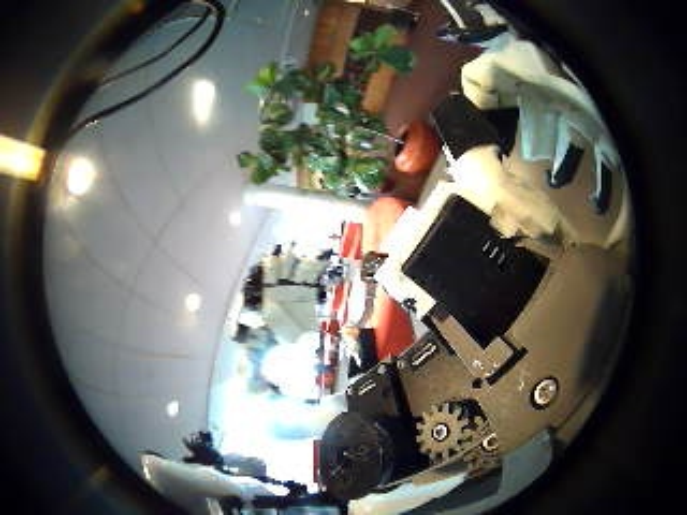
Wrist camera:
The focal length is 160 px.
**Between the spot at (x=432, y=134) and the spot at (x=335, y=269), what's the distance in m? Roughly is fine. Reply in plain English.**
The distance of the spot at (x=432, y=134) from the spot at (x=335, y=269) is about 4.2 m.

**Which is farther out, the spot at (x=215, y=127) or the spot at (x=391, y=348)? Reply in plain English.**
Comparing the spot at (x=215, y=127) with the spot at (x=391, y=348), the object at greater depth is the spot at (x=215, y=127).

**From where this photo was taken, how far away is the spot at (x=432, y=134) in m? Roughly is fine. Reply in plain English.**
The spot at (x=432, y=134) is at a depth of 1.3 m.

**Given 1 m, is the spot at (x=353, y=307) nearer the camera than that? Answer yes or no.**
no

